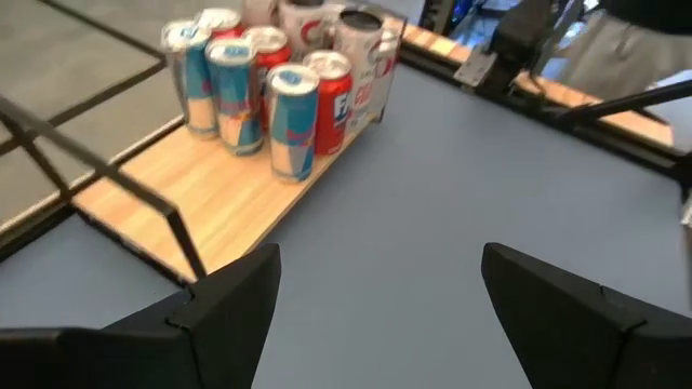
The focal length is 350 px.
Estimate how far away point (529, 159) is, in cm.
61.9
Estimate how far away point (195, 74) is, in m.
0.398
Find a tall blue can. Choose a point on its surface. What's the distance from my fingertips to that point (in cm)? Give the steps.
Where the fingertips would meet: at (381, 259), depth ≈ 11.0 cm
Tall blue can: at (184, 38), depth ≈ 38.1 cm
Ahead = object depth - fingertip depth = 38.1 - 11.0 = 27.1 cm
Right of the fingertips ≈ -19.1 cm
Down from the fingertips ≈ -19.5 cm
Total distance = √(ahead² + right² + down²) = √(27.1² + (-19.1)² + (-19.5)²) = 38.5 cm
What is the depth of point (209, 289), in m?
0.073
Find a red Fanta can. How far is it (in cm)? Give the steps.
Pixel: (328, 63)
Opposite edges: (325, 49), (339, 149)
Size in pixels = √((339 - 325)² + (149 - 49)²) = 101 px
Actual size ≈ 12.4 cm
Distance = focal length × actual size / size in pixels = 350 × 12.4 / 101 = 43.0 cm
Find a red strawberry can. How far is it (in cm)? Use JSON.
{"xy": [267, 38], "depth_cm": 40.2}
